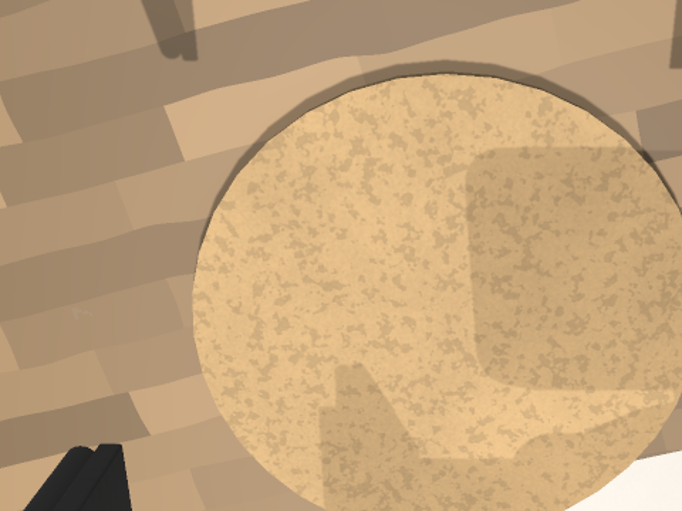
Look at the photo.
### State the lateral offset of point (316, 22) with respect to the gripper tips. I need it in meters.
left: 0.026

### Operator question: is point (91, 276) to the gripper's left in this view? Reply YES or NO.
YES

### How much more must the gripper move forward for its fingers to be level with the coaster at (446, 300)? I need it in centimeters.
7.5

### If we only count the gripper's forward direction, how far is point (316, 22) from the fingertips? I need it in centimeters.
7.9

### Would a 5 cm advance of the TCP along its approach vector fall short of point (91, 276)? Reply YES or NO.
YES

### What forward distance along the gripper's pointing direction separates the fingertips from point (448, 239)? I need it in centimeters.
7.5

